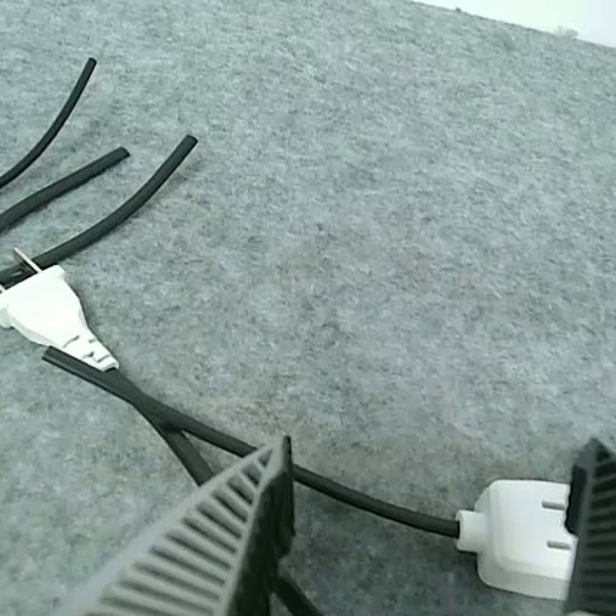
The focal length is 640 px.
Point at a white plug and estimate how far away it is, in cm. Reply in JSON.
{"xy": [520, 540], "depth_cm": 16.5}
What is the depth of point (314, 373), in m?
0.193
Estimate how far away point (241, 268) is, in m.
0.207
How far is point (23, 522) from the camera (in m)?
0.153
